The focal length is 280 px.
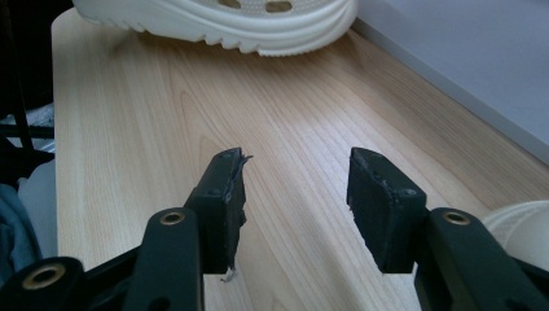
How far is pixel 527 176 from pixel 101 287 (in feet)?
0.67

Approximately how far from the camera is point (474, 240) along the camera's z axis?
60mm

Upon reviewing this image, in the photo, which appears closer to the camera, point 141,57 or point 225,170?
point 225,170

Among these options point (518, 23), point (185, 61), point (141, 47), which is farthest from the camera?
point (141, 47)

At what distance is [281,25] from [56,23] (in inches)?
13.74

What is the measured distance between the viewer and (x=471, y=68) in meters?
0.19

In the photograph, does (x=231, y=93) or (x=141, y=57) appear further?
(x=141, y=57)

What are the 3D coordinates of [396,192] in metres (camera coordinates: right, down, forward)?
(0.032, 0.010, 0.072)

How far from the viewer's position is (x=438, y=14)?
219mm

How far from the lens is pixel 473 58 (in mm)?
191

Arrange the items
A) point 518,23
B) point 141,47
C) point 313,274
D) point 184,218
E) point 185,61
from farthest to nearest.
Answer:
point 141,47, point 185,61, point 518,23, point 313,274, point 184,218

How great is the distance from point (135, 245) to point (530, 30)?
1.008 feet

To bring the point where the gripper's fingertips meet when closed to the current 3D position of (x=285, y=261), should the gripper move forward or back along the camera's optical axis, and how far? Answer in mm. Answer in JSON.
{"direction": "forward", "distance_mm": 50}

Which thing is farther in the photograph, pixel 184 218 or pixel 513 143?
pixel 513 143

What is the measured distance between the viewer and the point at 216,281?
16.5cm

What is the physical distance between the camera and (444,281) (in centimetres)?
6.1

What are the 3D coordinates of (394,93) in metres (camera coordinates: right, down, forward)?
(0.087, -0.044, 0.203)

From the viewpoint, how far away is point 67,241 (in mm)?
201

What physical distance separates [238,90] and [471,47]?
0.17m

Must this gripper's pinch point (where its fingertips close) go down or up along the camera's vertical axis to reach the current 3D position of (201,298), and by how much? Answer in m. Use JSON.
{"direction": "down", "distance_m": 0.019}

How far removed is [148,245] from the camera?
0.06 metres

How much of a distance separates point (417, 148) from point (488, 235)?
0.414 feet

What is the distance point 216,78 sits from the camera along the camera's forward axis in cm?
25.0

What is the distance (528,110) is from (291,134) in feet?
0.47

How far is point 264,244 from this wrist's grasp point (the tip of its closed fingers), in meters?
0.07

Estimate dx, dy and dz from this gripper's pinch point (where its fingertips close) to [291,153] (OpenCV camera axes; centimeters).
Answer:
(0.4, -0.8, 8.4)

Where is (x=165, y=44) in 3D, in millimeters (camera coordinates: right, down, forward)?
(-114, -116, 294)
